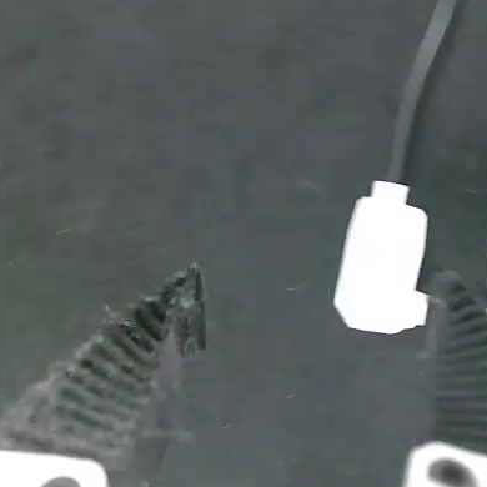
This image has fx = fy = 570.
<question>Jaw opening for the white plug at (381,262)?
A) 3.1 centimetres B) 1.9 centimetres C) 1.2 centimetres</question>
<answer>A)</answer>
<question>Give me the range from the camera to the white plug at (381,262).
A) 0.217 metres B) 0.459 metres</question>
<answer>A)</answer>
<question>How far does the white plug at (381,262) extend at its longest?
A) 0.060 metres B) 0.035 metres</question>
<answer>A)</answer>
